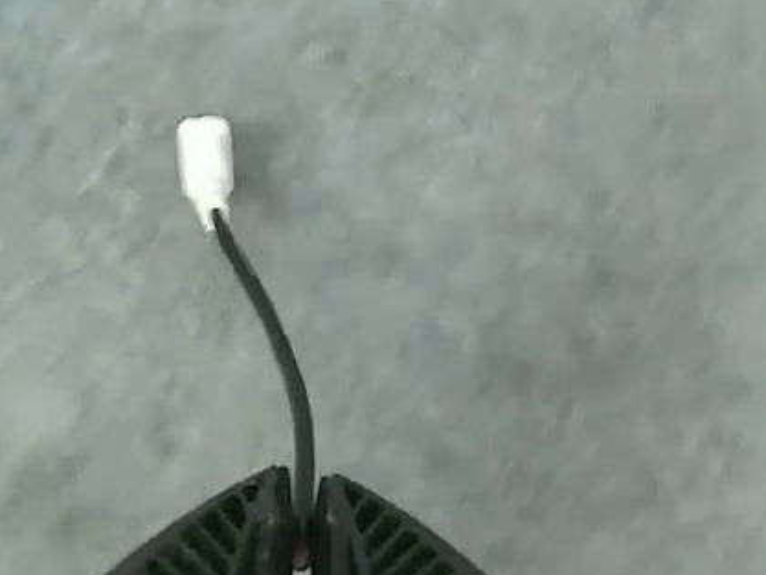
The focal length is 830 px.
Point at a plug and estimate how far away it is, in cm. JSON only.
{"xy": [204, 164], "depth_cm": 24.4}
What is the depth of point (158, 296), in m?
0.26
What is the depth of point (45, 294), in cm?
25.4
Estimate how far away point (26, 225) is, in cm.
25.1
